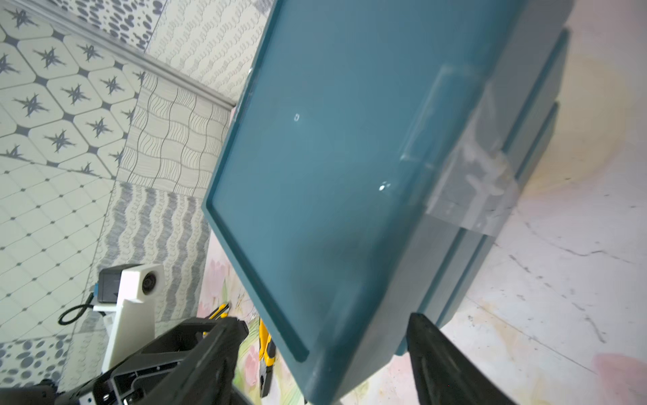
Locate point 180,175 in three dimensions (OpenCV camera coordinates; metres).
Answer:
(-0.441, -0.071, 0.712)

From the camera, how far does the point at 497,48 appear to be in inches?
2.90

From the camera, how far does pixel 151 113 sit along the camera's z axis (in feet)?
2.18

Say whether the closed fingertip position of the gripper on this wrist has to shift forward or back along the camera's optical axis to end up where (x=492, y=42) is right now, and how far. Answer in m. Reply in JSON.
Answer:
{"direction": "back", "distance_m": 0.022}

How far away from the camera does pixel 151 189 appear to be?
25.80 inches

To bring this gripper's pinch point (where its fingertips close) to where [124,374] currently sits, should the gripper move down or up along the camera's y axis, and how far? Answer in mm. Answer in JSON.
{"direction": "down", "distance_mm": 85}

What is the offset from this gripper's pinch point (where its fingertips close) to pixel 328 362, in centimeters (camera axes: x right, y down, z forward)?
(0.2, 1.0, -0.5)

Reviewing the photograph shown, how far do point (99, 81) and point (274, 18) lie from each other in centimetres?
69.3

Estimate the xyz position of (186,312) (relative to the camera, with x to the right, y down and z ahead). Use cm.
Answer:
(-41.9, 33.1, 71.1)

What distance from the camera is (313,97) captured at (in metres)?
0.13

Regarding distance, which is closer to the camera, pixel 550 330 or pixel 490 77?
pixel 490 77

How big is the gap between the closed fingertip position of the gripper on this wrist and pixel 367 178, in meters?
0.06

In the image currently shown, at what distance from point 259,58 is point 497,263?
29.1 cm

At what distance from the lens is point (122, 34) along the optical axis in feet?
1.91

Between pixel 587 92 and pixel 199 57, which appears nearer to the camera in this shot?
pixel 587 92

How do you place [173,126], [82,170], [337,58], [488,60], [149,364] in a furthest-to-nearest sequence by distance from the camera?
[173,126] > [82,170] > [149,364] > [337,58] > [488,60]

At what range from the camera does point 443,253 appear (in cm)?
12.0

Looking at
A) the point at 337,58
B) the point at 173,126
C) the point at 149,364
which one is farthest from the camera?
the point at 173,126

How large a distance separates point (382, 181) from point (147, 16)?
72.5 cm

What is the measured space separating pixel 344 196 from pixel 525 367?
0.25 meters

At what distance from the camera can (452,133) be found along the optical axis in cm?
7.7

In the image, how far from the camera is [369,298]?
0.281 ft

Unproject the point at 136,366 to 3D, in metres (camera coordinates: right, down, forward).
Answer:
(-0.153, 0.130, 0.189)

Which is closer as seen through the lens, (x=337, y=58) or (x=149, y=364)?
(x=337, y=58)

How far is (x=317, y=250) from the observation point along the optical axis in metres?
0.11

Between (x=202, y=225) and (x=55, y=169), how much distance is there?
1.152ft

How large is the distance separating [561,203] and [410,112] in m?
0.23
